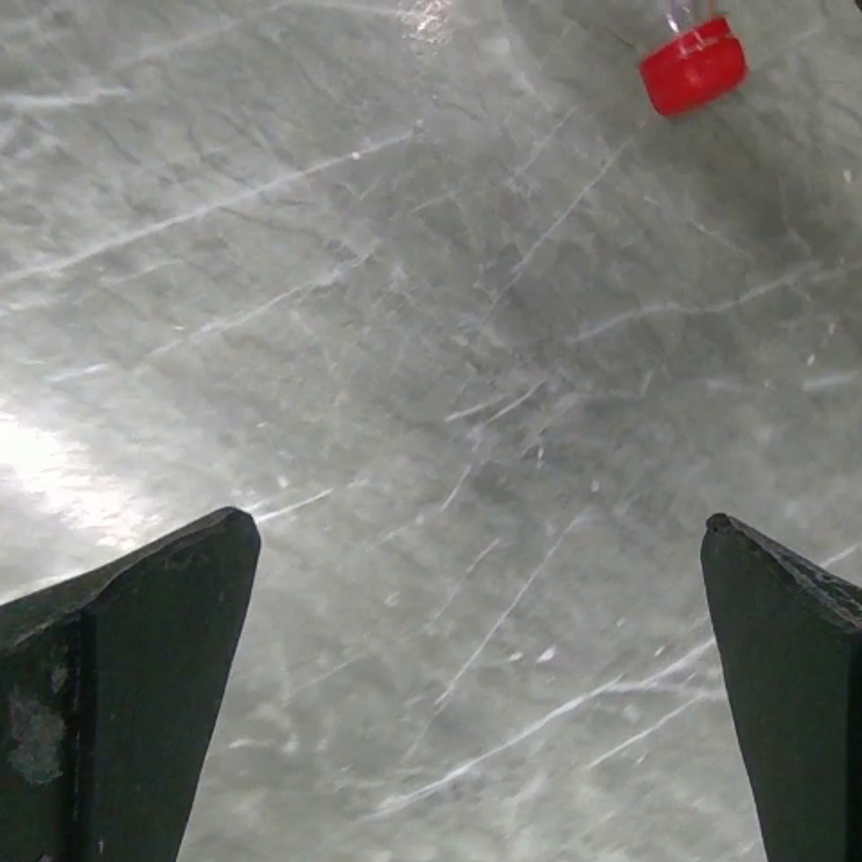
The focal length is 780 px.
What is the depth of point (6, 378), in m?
0.256
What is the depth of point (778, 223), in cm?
30.7
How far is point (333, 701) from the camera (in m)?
0.299
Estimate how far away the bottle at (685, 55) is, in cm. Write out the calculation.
Physical size ≈ 3.1 cm
Edge pixels: (644, 59), (743, 51)
Apparent size = sqrt((743 - 644)^2 + (59 - 51)^2) = 99 px
Distance = focal length * physical size / apparent size = 780 * 3.1 / 99 = 24.4 cm
